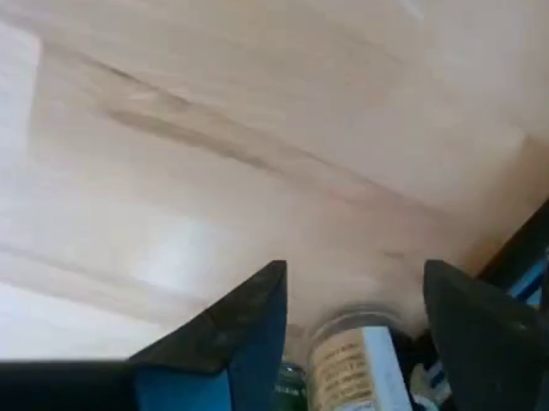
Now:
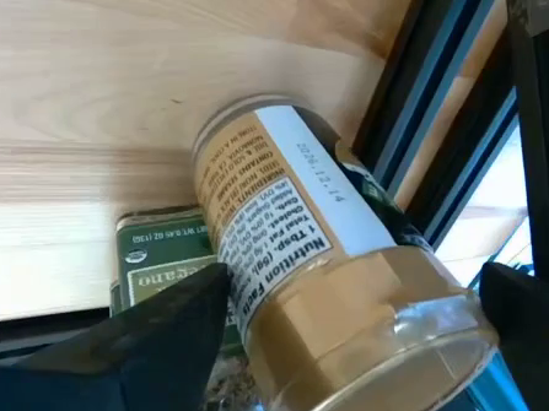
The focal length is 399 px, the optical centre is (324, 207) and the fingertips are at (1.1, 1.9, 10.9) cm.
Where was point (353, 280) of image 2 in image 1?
out of view
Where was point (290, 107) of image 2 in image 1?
[387, 328]
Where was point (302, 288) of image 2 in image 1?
out of view
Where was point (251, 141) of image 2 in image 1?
[354, 356]
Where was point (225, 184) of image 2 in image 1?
[331, 383]
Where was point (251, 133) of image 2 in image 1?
[355, 348]
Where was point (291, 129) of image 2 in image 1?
[383, 354]
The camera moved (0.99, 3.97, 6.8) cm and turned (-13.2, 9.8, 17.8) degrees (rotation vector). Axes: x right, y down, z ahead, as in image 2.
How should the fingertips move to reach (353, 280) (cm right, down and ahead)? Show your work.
Match in image 1: out of view, so can't triangulate
Estimated depth ≈ 8.8 cm
Right of the camera = (x − centre x) × depth ÷ focal length = (353 − 324) × 8.8 ÷ 399 = 0.6 cm
Down from the camera = (y − centre y) × depth ÷ focal length = (280 − 207) × 8.8 ÷ 399 = 1.6 cm
From the fingertips = (right, down, depth) − fingertips = (0.6, 1.6, 8.8) − (1.1, 1.9, 10.9) = (-0.5, -0.3, -2.1) cm
Between the fingers? yes
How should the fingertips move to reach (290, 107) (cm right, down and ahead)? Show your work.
Match in image 1: (387, 328)
Lens distortion: small
Without the rotation = (387, 328) rotated by (13.2, -9.8, -17.8) degrees = (336, 219)
Parallax in y = 219 − 107 = 112 px
Pixels from centre = 219 − 207 = 12 px
Depth = (focal length × move down − pixels from centre × move ahead) ÷ parallax = (399 × 3.97 − 12 × 6.8) ÷ 112 = (1584.03 − 81.6) ÷ 112 = 1502.43 ÷ 112 = 13.4 cm
Right of the camera = (x − centre x) × depth ÷ focal length = (290 − 324) × 13.4 ÷ 399 = -1.1 cm
Down from the camera = (y − centre y) × depth ÷ focal length = (107 − 207) × 13.4 ÷ 399 = -3.4 cm
From the fingertips = (right, down, depth) − fingertips = (-1.1, -3.4, 13.4) − (1.1, 1.9, 10.9) = (-2.2, -5.3, 2.5) cm
Between the fingers? no
